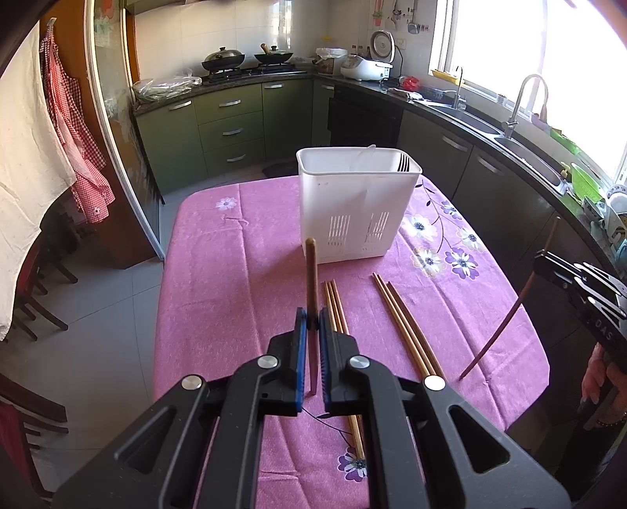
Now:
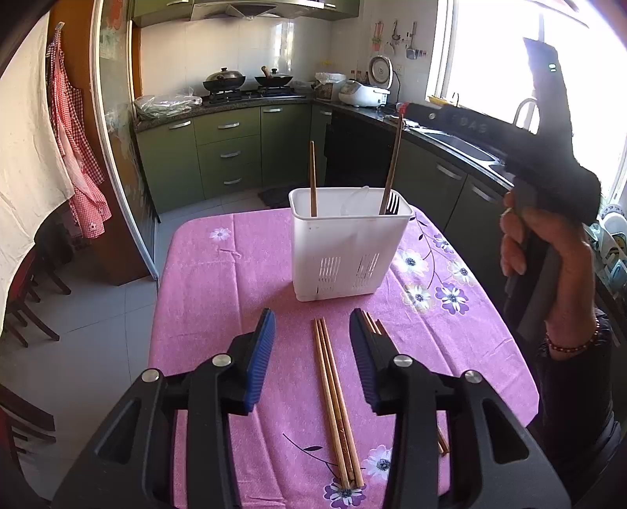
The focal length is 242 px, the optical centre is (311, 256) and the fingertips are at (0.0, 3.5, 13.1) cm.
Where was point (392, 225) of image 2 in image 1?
[400, 183]
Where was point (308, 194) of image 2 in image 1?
[315, 152]
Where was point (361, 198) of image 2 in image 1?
[368, 157]
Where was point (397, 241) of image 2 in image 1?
[406, 202]
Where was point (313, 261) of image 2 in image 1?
[323, 220]
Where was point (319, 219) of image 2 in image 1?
[329, 174]
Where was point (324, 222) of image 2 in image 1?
[333, 177]
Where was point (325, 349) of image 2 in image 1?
[337, 311]
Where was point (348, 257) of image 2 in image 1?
[358, 216]
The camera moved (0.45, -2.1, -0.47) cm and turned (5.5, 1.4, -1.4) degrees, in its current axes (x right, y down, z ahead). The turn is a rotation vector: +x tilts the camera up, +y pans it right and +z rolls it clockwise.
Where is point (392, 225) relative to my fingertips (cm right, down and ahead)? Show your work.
Match in image 1: (400, 183)
Lens distortion: too large to triangulate
Depth by eye ≈ 27.0 cm
Right of the camera ≈ 9.5 cm
Down from the camera ≈ -3.7 cm
From the fingertips = (right, down, depth) - fingertips = (9.5, -3.7, 27.0) - (0.0, 3.5, 13.1) = (9.5, -7.2, 13.9) cm
Would closing now pinch that exact spot? no
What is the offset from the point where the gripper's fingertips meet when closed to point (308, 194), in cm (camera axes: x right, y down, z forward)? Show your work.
Match in image 1: (315, 152)
Lens distortion: too large to triangulate
Depth by eye ≈ 29.1 cm
Right of the camera ≈ -0.3 cm
Down from the camera ≈ -7.8 cm
From the fingertips = (right, down, depth) - fingertips = (-0.3, -7.8, 29.1) - (0.0, 3.5, 13.1) = (-0.3, -11.3, 16.0) cm
Would closing now pinch that exact spot? no
